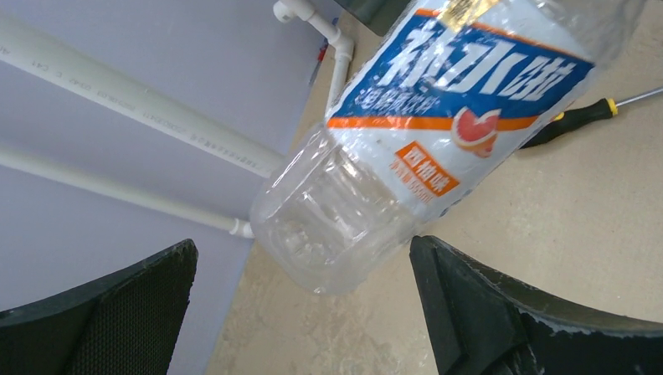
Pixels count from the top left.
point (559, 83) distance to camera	105 mm.
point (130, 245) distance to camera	615 mm.
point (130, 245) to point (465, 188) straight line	636 mm.
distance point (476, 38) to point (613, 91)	365 mm.
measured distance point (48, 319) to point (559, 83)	140 mm.
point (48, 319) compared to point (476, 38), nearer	Point (48, 319).
